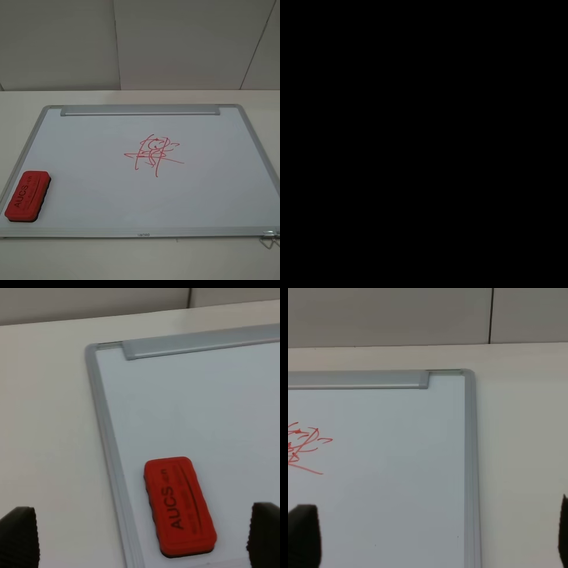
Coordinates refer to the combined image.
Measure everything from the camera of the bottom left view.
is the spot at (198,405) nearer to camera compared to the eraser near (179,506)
No
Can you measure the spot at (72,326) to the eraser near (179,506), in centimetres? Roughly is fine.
Around 40 cm.
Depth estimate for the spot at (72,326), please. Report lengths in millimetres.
That's 630 mm.
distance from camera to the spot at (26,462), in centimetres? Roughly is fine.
It's about 44 cm away.
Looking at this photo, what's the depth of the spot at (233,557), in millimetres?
Close to 373 mm.
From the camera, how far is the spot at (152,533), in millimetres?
Estimated at 385 mm.
